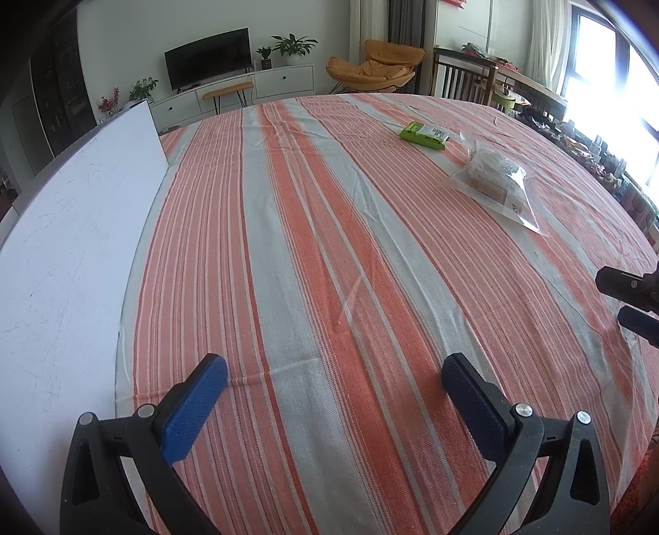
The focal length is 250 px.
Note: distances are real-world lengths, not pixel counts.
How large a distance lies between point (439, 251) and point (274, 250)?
10.7 cm

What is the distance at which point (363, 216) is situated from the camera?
17.7 cm

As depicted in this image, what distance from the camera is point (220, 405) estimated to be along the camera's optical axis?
3.96 inches

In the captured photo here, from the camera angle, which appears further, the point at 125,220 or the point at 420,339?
the point at 125,220

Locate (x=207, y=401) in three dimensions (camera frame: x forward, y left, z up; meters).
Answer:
(0.085, 0.050, -0.047)

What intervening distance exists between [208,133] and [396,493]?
462 millimetres

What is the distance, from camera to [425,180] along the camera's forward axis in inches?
8.25

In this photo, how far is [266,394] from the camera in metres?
0.11

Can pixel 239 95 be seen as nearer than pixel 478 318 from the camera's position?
No

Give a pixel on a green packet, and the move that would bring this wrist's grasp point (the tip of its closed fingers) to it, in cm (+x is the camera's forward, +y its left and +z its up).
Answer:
[424,134], offset (11.7, -10.7, 20.9)

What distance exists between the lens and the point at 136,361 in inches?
4.35

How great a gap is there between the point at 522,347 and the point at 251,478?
0.16 metres

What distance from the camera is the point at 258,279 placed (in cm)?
14.5

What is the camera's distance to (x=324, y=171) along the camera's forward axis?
8.49 inches

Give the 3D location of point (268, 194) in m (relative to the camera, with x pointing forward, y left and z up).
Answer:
(0.196, 0.053, 0.073)

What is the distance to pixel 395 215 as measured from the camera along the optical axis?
6.99 inches

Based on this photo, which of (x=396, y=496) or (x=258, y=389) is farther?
(x=258, y=389)

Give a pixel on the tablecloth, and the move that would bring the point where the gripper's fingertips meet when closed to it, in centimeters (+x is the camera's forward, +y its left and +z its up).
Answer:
(312, 231), offset (3.8, 1.3, 7.0)

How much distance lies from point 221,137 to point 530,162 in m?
0.47
